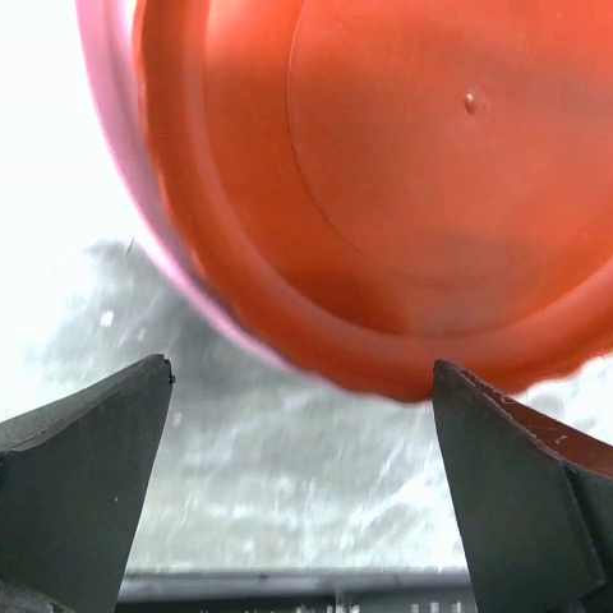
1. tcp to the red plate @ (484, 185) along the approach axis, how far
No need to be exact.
4 centimetres.
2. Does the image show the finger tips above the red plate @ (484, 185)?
No.
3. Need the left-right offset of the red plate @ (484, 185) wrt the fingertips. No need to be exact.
Right by 5 centimetres.
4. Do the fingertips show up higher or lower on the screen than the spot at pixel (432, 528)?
Higher.
